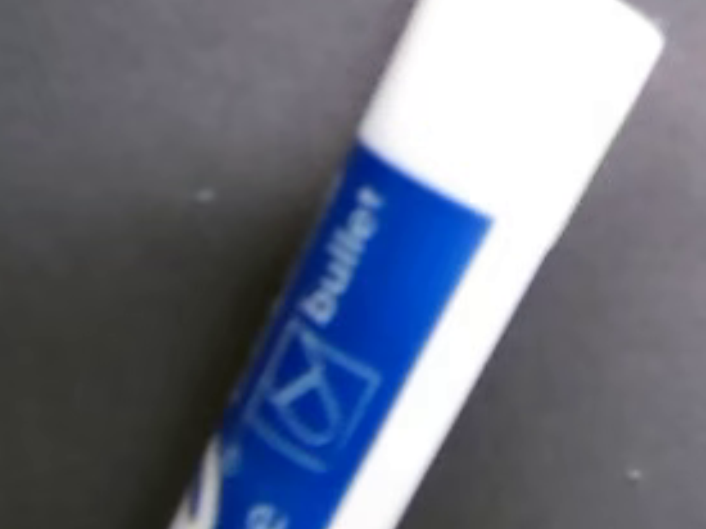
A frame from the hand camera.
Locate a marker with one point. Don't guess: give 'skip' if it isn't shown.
<329, 450>
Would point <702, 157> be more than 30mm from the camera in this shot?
Yes.
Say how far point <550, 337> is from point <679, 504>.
I get 21mm.
